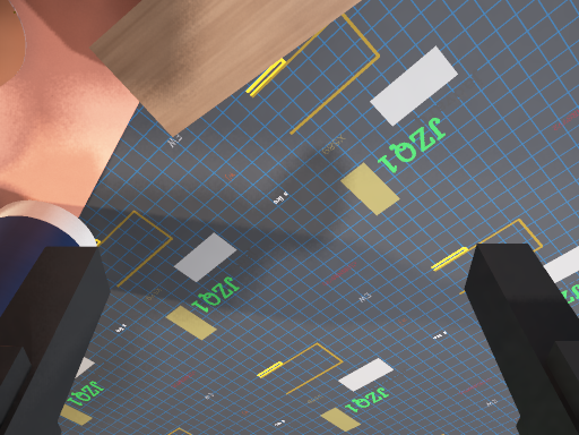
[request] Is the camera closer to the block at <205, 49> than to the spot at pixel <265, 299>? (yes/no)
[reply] Yes
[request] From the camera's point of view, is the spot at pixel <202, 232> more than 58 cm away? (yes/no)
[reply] No
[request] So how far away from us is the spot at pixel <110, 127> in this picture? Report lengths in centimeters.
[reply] 24.5 cm
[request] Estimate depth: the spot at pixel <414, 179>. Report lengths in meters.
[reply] 0.260 m
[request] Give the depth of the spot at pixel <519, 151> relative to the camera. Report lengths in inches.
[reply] 9.8 in
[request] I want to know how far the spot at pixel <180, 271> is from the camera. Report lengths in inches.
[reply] 11.9 in
